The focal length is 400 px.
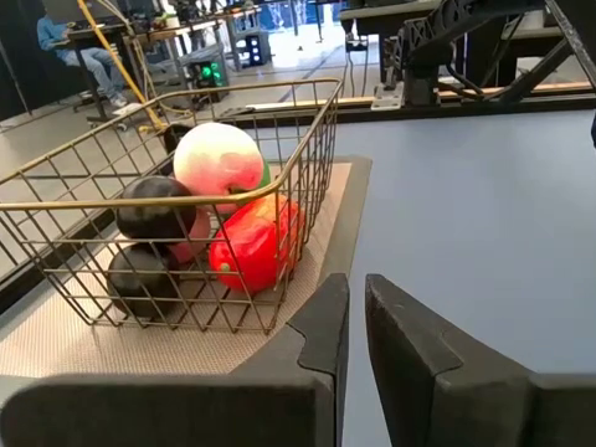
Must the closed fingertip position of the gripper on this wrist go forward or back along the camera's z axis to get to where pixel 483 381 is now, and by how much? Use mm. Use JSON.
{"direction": "back", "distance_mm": 54}

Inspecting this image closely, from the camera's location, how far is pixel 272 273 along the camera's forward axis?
32.5 centimetres

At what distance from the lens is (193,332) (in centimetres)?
31.8

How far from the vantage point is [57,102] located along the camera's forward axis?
5233 millimetres

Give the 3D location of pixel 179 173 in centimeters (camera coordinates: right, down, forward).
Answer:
(-10.3, -4.4, 35.8)

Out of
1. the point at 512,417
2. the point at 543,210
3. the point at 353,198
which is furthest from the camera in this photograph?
the point at 353,198

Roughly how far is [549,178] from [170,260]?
16.54 inches

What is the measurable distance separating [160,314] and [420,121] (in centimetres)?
53.8

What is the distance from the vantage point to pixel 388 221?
41.5 cm

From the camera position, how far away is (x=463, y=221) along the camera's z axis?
395 mm

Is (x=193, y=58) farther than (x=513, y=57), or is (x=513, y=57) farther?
(x=193, y=58)

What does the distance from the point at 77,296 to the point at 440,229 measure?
338 mm

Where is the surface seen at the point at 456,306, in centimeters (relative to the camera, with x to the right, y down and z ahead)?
(12.1, 6.3, 29.9)

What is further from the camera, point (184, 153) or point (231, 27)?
point (231, 27)

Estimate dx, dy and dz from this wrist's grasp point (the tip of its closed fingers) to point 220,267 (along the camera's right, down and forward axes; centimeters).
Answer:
(-7.4, 1.3, 20.0)

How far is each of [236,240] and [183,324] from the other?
0.273ft

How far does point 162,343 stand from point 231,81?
14.982 feet

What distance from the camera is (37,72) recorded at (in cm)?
498.4

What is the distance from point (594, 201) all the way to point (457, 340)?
429 millimetres

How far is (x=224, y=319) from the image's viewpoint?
0.325 metres

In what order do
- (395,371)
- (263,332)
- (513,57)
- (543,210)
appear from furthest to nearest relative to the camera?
1. (513,57)
2. (543,210)
3. (263,332)
4. (395,371)

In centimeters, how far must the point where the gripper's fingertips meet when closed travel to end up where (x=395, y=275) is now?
24.2

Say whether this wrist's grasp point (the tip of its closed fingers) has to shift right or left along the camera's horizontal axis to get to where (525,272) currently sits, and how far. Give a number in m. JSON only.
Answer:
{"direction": "right", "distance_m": 0.171}

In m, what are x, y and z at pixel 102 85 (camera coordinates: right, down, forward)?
(-2.175, -1.541, 4.584)

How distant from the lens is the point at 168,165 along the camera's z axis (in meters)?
0.615

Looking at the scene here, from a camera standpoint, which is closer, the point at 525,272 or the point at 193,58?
the point at 525,272

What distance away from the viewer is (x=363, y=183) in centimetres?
50.0
